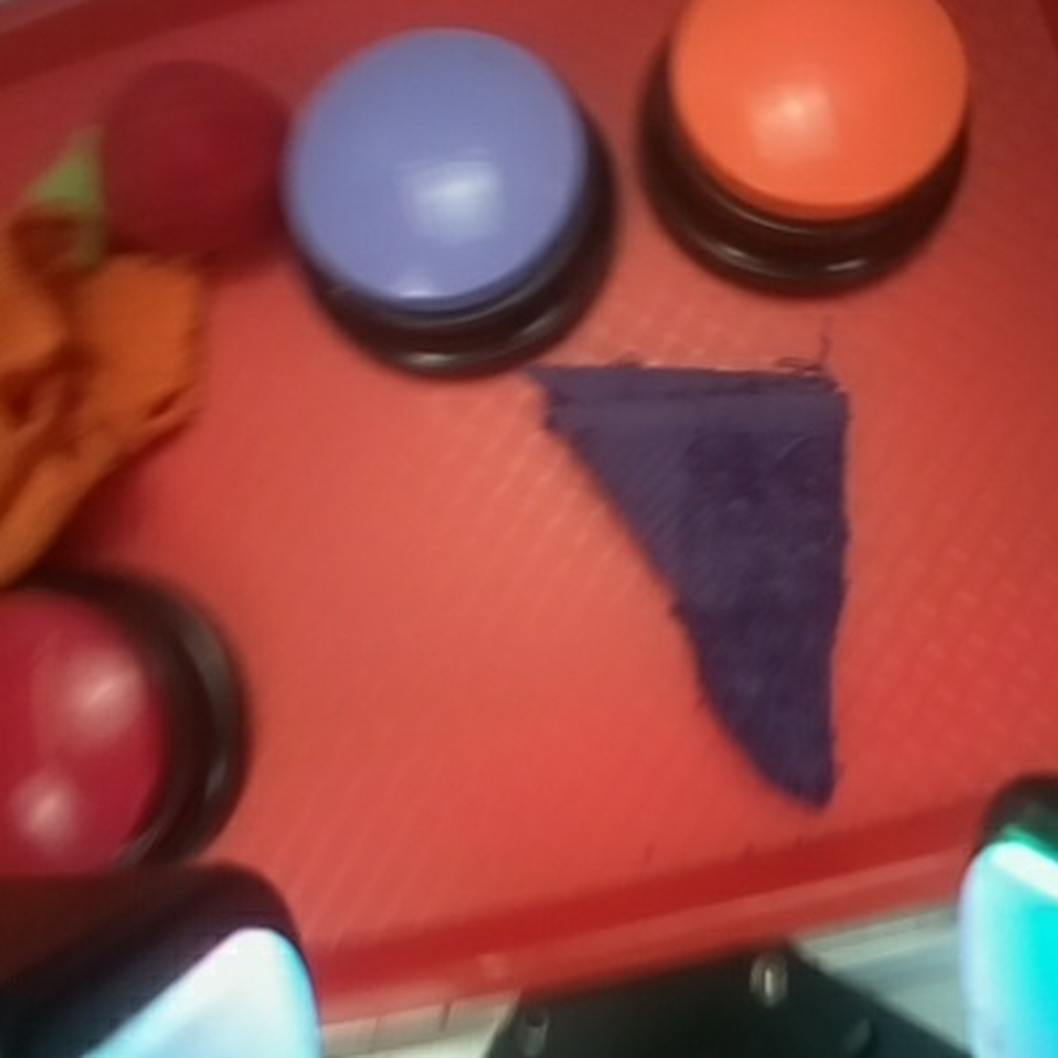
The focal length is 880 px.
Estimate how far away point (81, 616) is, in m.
0.226
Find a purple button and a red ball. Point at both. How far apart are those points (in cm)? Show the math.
Purple button: pixel (438, 153), depth ≈ 22.3 cm
Red ball: pixel (190, 150), depth ≈ 23.1 cm
Gap in the image plane ≈ 7.1 cm
Depth gap = 23.1 - 22.3 = 0.8 cm
Distance = √(gap in the image plane² + depth gap²) = √(7.1² + 0.8²) = 7.1 cm
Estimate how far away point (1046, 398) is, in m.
0.245
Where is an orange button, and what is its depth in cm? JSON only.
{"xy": [819, 70], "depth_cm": 21.3}
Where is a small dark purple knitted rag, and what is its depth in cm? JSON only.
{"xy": [718, 465], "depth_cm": 24.0}
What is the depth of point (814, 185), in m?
0.218
